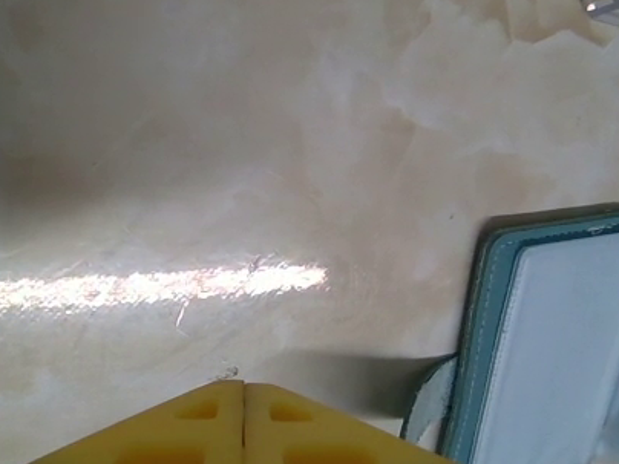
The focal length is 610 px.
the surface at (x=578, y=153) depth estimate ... 18.3 cm.
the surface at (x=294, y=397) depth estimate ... 8.6 cm.
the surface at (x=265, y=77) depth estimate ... 12.6 cm.
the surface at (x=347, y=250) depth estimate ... 15.5 cm.
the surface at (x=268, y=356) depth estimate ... 15.6 cm.
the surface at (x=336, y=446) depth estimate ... 7.5 cm.
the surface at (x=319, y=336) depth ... 16.1 cm.
